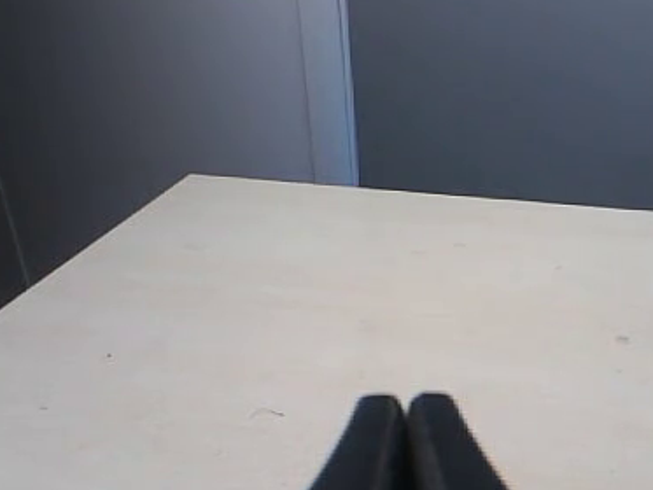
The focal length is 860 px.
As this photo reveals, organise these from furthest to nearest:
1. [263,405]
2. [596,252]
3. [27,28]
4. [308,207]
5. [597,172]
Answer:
1. [27,28]
2. [597,172]
3. [308,207]
4. [596,252]
5. [263,405]

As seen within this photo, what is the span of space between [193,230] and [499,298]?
0.273 meters

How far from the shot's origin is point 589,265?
608mm

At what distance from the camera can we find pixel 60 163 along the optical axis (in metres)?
1.354

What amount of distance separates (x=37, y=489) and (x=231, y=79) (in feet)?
2.406

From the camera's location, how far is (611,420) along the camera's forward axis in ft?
1.481

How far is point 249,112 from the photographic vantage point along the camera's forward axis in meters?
1.108

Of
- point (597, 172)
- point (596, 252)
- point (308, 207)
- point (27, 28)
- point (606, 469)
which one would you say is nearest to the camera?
point (606, 469)

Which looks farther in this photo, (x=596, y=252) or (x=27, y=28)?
(x=27, y=28)

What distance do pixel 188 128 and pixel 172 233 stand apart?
1.596ft

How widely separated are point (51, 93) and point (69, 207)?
0.192 m

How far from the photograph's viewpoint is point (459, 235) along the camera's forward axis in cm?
66.8

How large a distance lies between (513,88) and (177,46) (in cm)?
44.1

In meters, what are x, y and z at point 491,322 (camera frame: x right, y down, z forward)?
(0.106, 0.050, 0.550)

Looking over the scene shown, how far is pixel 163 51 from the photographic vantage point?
1.142 meters

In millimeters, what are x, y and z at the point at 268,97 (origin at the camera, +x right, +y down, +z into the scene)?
(-72, -186, 1086)

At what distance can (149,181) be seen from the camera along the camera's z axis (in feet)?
4.149

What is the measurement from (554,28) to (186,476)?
0.670 m

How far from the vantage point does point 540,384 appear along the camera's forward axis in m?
0.486

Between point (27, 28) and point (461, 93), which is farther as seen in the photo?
point (27, 28)

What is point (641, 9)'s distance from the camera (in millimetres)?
878

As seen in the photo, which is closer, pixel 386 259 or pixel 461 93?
pixel 386 259

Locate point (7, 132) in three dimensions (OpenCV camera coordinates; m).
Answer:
(-0.487, -0.174, 1.376)
